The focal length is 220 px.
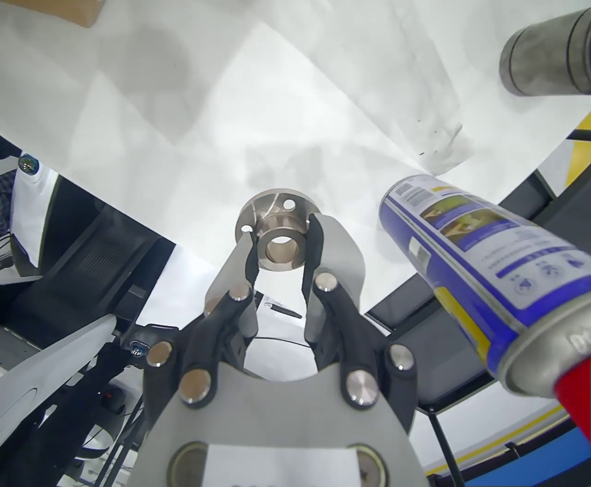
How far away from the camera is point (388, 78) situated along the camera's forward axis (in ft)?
0.538

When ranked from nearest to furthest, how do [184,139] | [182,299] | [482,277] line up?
[482,277] < [184,139] < [182,299]

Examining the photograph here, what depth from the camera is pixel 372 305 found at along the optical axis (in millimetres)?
271

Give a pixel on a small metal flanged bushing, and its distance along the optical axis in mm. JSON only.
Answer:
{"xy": [272, 210], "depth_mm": 125}

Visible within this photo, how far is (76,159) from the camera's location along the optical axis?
0.688 ft

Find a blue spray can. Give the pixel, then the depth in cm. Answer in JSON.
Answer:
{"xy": [470, 264], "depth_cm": 10.4}

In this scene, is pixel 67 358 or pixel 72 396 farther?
pixel 72 396

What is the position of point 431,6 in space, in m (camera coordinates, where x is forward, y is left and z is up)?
(0.140, -0.104, 0.167)

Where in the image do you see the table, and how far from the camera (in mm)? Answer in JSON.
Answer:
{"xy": [323, 91], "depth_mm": 172}

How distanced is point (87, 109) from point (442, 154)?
1.058 feet

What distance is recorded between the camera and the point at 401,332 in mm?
549

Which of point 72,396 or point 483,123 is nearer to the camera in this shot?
point 483,123

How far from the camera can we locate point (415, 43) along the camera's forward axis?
0.499 ft

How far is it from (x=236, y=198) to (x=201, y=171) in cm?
4.1

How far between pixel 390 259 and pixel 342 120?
152 millimetres

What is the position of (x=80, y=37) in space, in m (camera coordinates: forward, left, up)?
(0.160, 0.177, 0.168)

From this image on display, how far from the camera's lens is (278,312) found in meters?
0.982

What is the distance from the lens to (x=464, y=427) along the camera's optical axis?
1.557 m

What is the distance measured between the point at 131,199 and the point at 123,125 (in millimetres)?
74

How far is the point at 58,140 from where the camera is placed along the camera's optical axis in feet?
0.659
